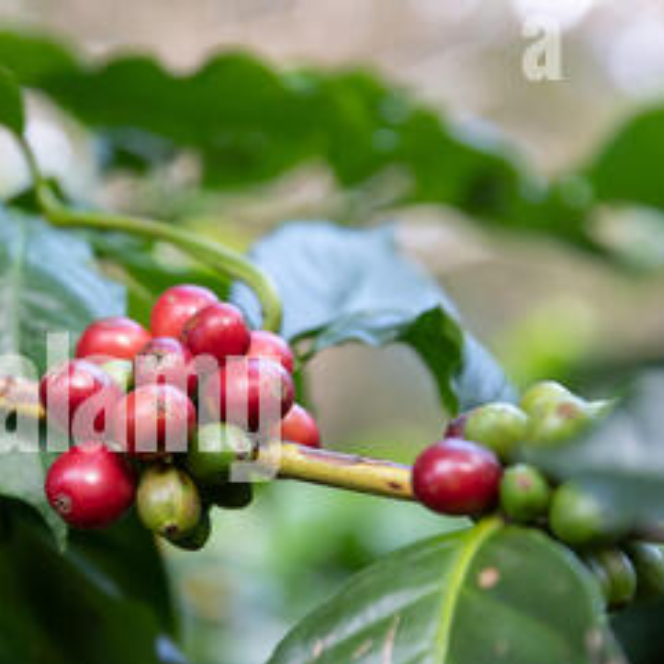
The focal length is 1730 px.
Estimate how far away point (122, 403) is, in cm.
26.5
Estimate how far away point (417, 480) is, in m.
0.255
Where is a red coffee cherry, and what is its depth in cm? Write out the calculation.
Location: (249, 395)
Edge pixels: (202, 398), (293, 389)
Apparent size = √((293 − 202)² + (398 − 389)²) = 91 px
True size ≈ 1.4 cm
Depth = focal length × true size ÷ apparent size = 1730 × 1.4 ÷ 91 = 26.6 cm
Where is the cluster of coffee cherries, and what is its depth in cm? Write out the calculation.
Location: (169, 414)
Edge pixels: (48, 500), (276, 334)
Apparent size = √((276 − 48)² + (500 − 334)²) = 282 px
True size ≈ 4.4 cm
Depth = focal length × true size ÷ apparent size = 1730 × 4.4 ÷ 282 = 27.0 cm
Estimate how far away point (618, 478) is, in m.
0.225
